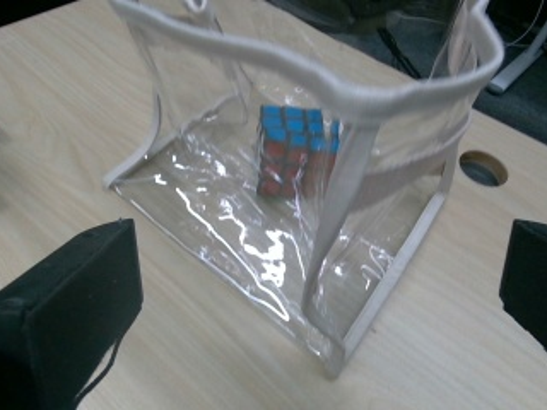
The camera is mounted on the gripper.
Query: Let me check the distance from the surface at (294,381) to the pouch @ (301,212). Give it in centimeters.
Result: 13.7 centimetres.
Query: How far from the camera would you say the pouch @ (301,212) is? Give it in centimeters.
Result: 32.6 centimetres.
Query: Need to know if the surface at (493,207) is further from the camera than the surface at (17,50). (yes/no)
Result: No.
